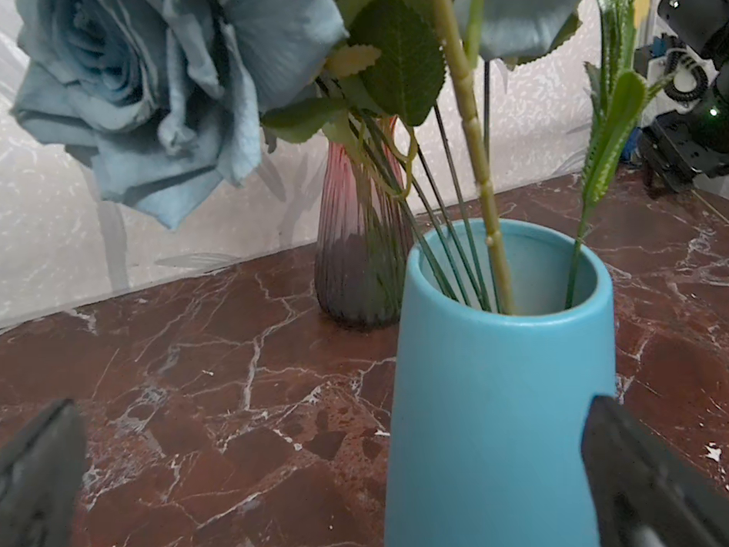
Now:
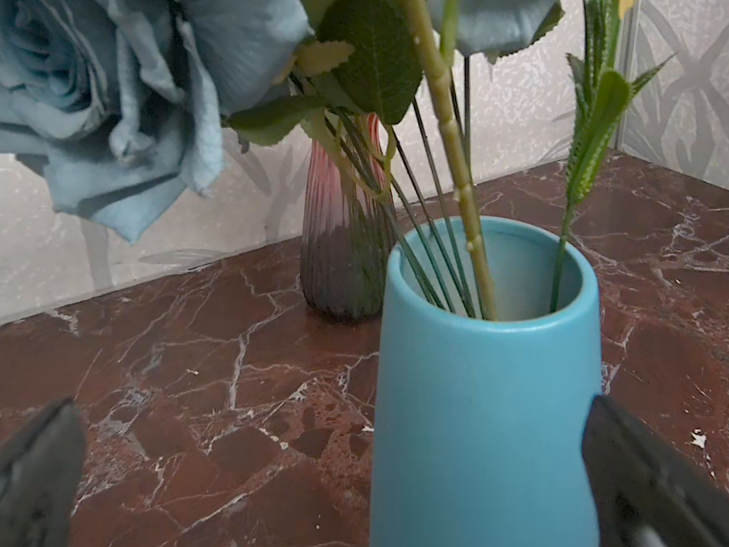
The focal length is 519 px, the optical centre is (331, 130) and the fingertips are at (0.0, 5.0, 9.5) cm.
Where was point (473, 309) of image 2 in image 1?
[489, 305]
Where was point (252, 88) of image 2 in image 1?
[288, 87]
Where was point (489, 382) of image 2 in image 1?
[503, 375]
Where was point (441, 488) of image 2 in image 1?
[458, 478]
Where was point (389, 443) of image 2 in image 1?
[404, 441]
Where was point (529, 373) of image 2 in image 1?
[540, 366]
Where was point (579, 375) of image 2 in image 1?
[589, 376]
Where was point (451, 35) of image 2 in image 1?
[474, 39]
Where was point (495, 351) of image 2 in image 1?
[509, 344]
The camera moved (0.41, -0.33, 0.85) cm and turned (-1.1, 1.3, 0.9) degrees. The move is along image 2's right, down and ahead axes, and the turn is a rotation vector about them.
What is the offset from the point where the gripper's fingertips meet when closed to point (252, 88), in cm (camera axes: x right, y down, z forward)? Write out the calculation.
Match in image 1: (288, 87)
Lens distortion: small
Corrected for the turn = (288, 87) rotated by (1.1, -1.3, -0.9) degrees = (275, 78)
Disparity in x = 275 − 252 = 23 px
Pixels from centre = 275 − 331 = -56 px
Depth = (focal length × move right − pixels from centre × move ahead) ÷ disparity = (519 × 0.41 − (-56) × 0.85) ÷ 23 = (212.79 − (-47.6)) ÷ 23 = 260.39 ÷ 23 = 11.3 cm
Right of the camera = (x − centre x) × depth ÷ focal length = (252 − 331) × 11.3 ÷ 519 = -1.7 cm
Down from the camera = (y − centre y) × depth ÷ focal length = (88 − 130) × 11.3 ÷ 519 = -0.9 cm
From the fingertips = (right, down, depth) − fingertips = (-1.7, -0.9, 11.3) − (0.0, 5.0, 9.5) = (-1.7, -5.9, 1.8) cm
Would closing now pinch that exact spot? no
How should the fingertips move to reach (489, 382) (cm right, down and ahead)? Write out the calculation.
Match in image 1: (503, 375)
Lens distortion: small
Corrected for the turn = (503, 375) rotated by (1.1, -1.3, -0.9) degrees = (492, 359)
Disparity in y = 359 − 382 = -23 px
Pixels from centre = 359 − 130 = 229 px
Depth = (focal length × move down − pixels from centre × move ahead) ÷ disparity = (519 × (-0.33) − 229 × 0.85) ÷ (-23) = (-171.27 − 194.65) ÷ (-23) = -365.92 ÷ (-23) = 15.9 cm
Right of the camera ≈ 4.9 cm
Down from the camera ≈ 7.2 cm
From the fingertips = (right, down, depth) − fingertips = (4.9, 7.2, 15.9) − (0.0, 5.0, 9.5) = (4.9, 2.2, 6.4) cm
Would closing now pinch that exact spot? no
